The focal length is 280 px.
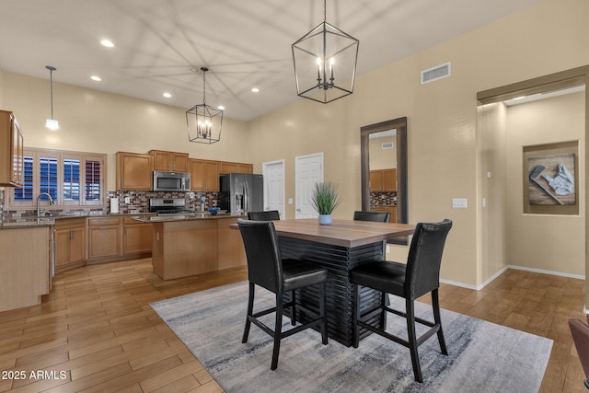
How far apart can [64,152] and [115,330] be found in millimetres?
4008

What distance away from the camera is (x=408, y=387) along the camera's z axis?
1.65 meters

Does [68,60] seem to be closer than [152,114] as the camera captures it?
Yes

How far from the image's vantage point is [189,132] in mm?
6273

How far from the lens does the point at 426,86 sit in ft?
12.3

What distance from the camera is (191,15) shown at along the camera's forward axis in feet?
10.0

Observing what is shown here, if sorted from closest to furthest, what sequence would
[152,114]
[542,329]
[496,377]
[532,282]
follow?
[496,377]
[542,329]
[532,282]
[152,114]

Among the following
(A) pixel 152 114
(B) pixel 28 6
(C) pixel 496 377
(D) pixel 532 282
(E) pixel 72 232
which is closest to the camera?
(C) pixel 496 377

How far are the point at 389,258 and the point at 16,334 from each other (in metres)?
4.25

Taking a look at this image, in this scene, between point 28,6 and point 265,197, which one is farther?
point 265,197

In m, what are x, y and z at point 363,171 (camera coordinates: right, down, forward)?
(1.10, -0.40, 4.45)

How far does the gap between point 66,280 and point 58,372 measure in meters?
2.56

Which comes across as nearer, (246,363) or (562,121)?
(246,363)

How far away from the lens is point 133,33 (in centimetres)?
338

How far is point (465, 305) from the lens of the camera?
2904 mm

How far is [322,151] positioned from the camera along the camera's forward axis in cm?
520

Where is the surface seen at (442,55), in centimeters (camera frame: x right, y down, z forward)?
(192, -183, 360)

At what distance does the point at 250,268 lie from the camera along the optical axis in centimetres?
204

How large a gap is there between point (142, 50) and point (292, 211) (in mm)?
3795

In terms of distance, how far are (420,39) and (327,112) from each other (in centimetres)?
194

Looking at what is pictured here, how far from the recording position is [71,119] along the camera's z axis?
16.1 feet

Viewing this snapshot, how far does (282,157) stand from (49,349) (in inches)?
189

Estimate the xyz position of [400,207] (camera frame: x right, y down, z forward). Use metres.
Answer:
(1.52, 0.16, 3.96)
